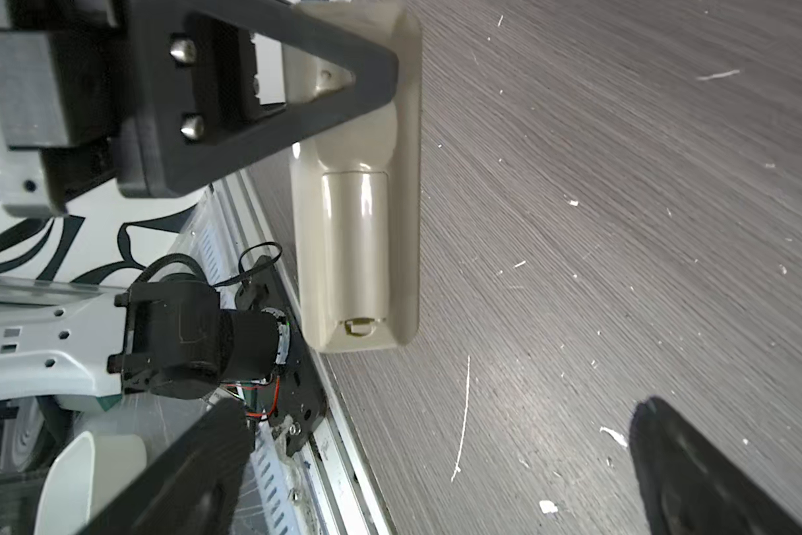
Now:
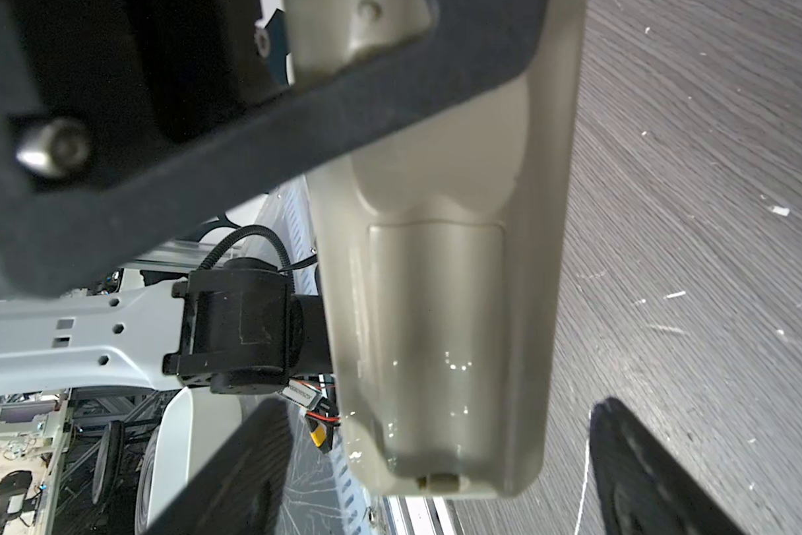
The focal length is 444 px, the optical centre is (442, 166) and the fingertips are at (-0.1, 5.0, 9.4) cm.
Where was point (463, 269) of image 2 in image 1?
[368, 196]
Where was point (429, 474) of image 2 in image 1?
[351, 320]
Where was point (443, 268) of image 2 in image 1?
[358, 196]
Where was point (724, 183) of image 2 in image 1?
[545, 189]
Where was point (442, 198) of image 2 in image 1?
[357, 160]
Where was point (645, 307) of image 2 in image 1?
[502, 275]
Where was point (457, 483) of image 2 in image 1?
[368, 327]
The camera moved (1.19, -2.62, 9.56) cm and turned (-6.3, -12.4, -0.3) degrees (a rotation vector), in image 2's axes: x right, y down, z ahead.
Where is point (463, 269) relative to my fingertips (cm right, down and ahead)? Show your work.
In image 1: (368, 196)
Lens distortion: small
Corrected for the turn = (368, 196) rotated by (6.3, 12.4, 0.3) degrees = (465, 147)
Shift in y = 147 - 269 = -122 px
Pixels from centre = 147 - 166 = -19 px
Depth = (focal length * move down - pixels from centre * move ahead) / shift = (444 * (-2.62) - (-19) * 9.56) / (-122) = (-1163.28 - (-181.64)) / (-122) = -981.64 / (-122) = 8.0 cm
Right of the camera: about 0.4 cm
Down from the camera: about 1.7 cm
Offset = (right, down, depth) - fingertips = (0.4, 1.7, 8.0) - (-0.1, 5.0, 9.4) = (0.5, -3.3, -1.4) cm
Between the fingers? no
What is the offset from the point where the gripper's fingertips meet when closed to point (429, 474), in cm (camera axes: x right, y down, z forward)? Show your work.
In image 1: (351, 320)
Lens distortion: small
Corrected for the turn = (351, 320) rotated by (6.3, 12.4, 0.3) degrees = (449, 264)
Shift in y = 264 - 474 = -210 px
Pixels from centre = 264 - 166 = 98 px
Depth = (focal length * move down - pixels from centre * move ahead) / shift = (444 * (-2.62) - 98 * 9.56) / (-210) = (-1163.28 - 936.88) / (-210) = -2100.16 / (-210) = 10.0 cm
Right of the camera: about -0.3 cm
Down from the camera: about 6.5 cm
Offset = (right, down, depth) - fingertips = (-0.3, 6.5, 10.0) - (-0.1, 5.0, 9.4) = (-0.2, 1.5, 0.6) cm
Between the fingers? maybe
